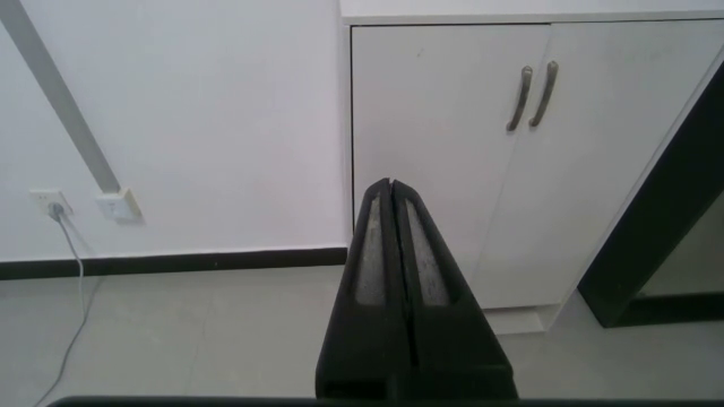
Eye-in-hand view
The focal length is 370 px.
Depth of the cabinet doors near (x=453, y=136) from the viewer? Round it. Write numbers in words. fifty-six centimetres
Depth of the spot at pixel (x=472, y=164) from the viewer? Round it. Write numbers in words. sixty centimetres
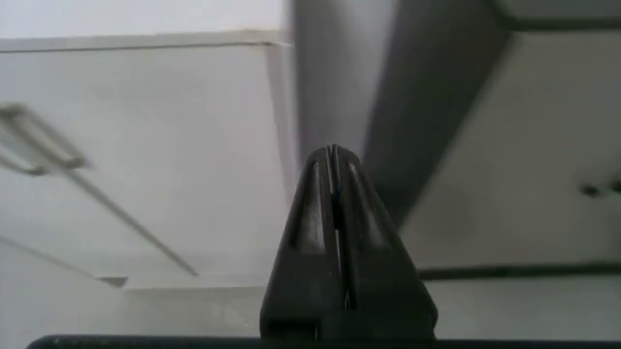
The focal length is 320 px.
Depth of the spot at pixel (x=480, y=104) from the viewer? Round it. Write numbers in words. thirty-five centimetres
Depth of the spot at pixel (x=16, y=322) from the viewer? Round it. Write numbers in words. ninety-one centimetres
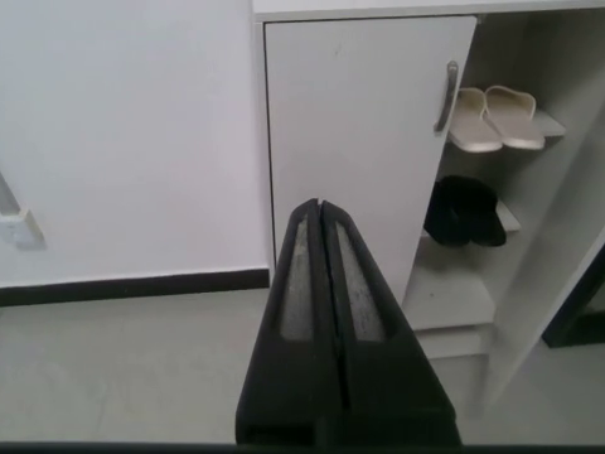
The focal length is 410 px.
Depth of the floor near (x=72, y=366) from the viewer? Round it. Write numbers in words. ninety-nine centimetres
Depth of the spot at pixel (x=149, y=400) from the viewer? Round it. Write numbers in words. ninety-four centimetres
